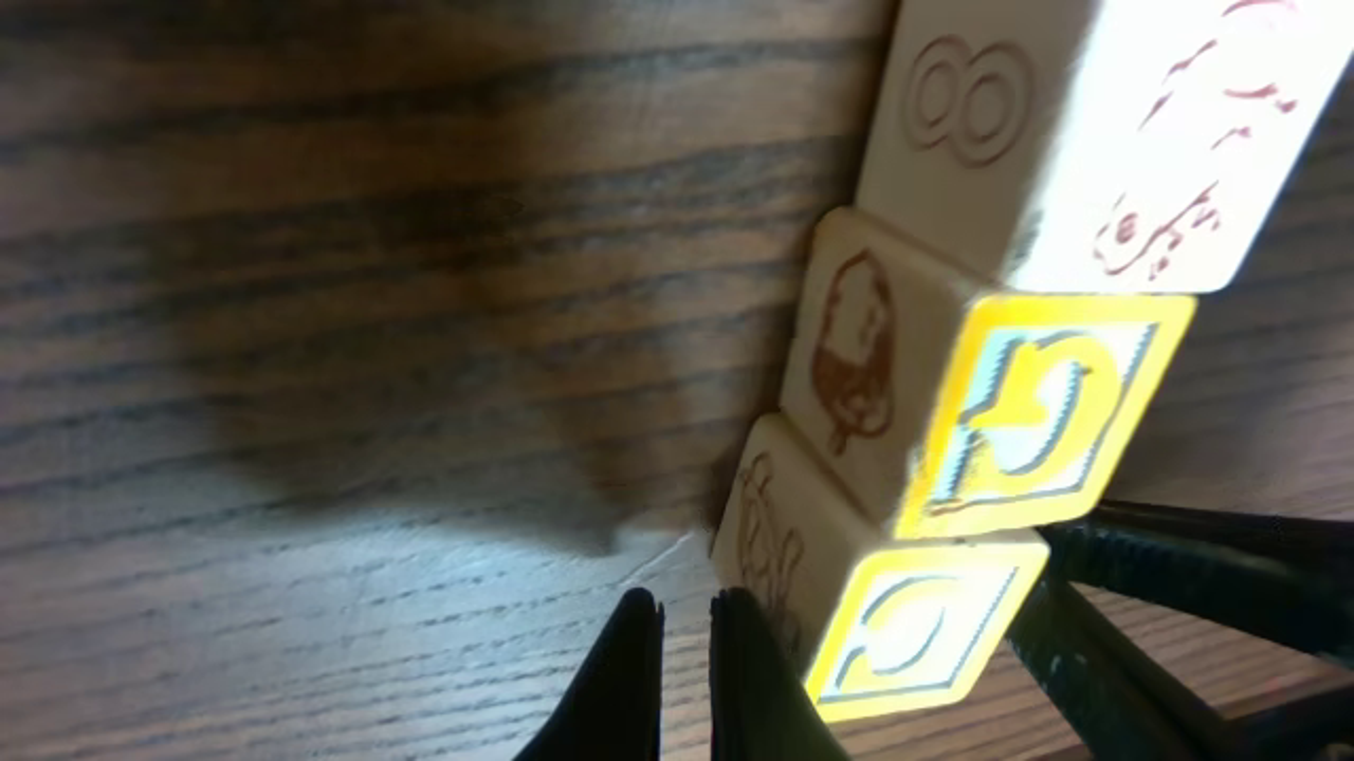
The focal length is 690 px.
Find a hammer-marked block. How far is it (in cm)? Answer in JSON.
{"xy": [891, 611], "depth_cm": 8.2}
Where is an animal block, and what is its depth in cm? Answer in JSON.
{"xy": [965, 392], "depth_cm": 6.8}
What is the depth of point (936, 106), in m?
0.071
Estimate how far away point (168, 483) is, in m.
0.079
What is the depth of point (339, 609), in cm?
9.4
